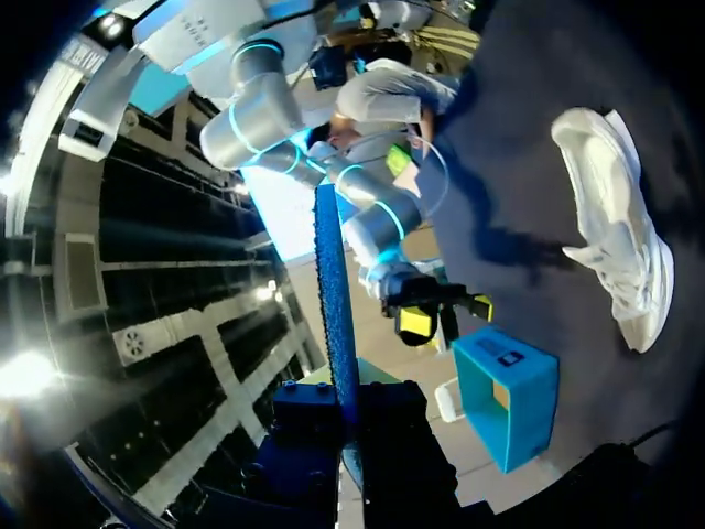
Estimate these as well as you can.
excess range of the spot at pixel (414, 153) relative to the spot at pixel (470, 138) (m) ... 0.85
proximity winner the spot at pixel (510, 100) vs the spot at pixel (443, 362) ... spot at pixel (510, 100)
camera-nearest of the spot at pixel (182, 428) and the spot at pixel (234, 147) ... spot at pixel (234, 147)
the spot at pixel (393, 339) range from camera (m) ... 2.56
